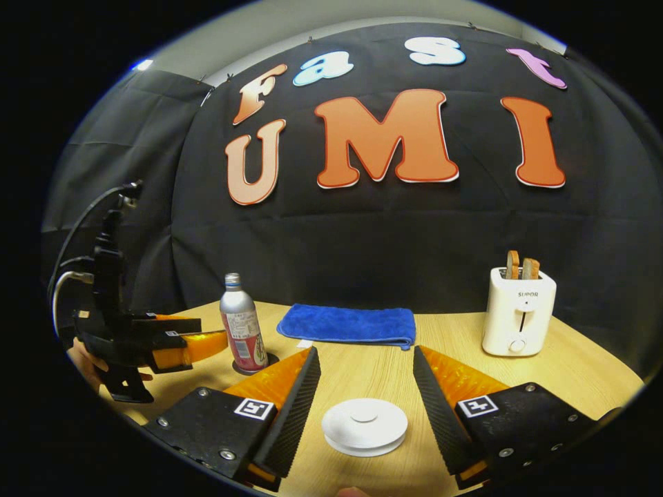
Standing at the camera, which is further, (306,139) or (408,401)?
(306,139)

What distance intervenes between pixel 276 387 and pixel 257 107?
922 mm

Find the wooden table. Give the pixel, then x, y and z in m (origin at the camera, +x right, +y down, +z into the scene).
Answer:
(361, 376), at (0.040, 0.230, 0.294)

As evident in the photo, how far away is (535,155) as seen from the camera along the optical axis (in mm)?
298

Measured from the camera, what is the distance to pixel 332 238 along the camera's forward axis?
581 mm

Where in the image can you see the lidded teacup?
(364,426)

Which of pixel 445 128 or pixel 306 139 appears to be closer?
pixel 445 128

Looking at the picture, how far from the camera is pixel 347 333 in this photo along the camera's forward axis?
0.444m

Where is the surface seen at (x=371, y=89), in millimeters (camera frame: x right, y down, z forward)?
(88, -514, 462)

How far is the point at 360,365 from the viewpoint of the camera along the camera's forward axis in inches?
12.97

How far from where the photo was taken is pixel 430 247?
19.00 inches

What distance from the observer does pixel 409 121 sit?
1.433 ft

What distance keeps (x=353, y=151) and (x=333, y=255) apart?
31.3 centimetres

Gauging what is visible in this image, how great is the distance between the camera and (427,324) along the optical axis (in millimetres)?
464

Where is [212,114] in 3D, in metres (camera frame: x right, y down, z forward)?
(-0.619, -0.735, 0.766)

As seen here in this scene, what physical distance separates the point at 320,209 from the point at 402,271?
28.3 centimetres

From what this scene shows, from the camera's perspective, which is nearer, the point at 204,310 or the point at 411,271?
the point at 411,271

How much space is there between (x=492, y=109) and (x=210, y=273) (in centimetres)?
116.2

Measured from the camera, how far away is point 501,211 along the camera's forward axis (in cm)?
38.8
